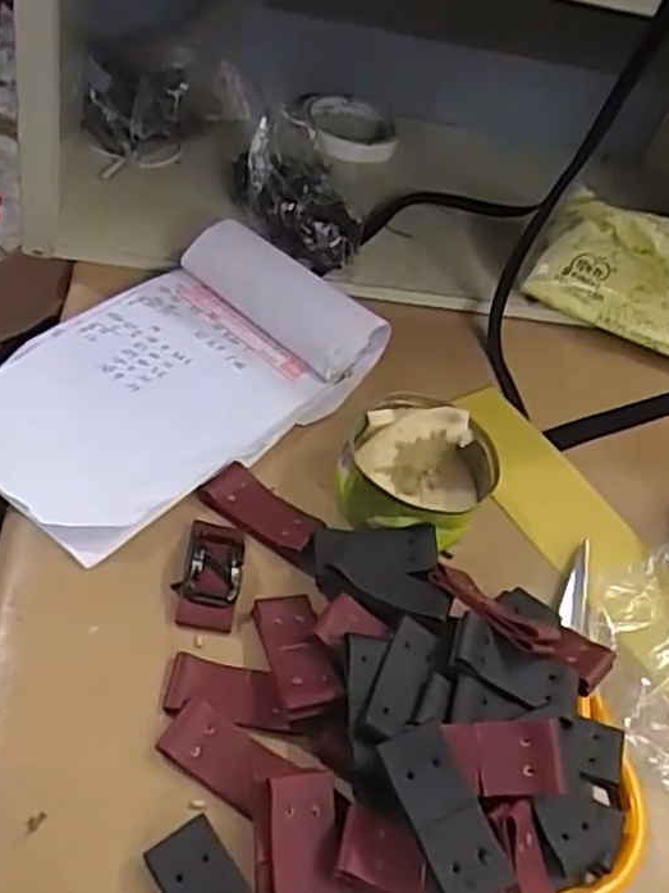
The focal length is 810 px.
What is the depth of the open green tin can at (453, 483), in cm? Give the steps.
Edge pixels: (341, 448), (494, 490)
Actual span ≈ 8.7 cm
Span in pixels = √((494 − 341)² + (490 − 448)²) = 159 px
Depth = focal length × actual span / span in pixels = 810 × 8.7 / 159 = 44.3 cm
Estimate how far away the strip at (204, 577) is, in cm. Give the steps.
Edge pixels: (219, 525), (197, 629)
Actual span ≈ 5.2 cm
Span in pixels = √((219 − 197)² + (629 − 525)²) = 106 px
Depth = focal length × actual span / span in pixels = 810 × 5.2 / 106 = 39.7 cm
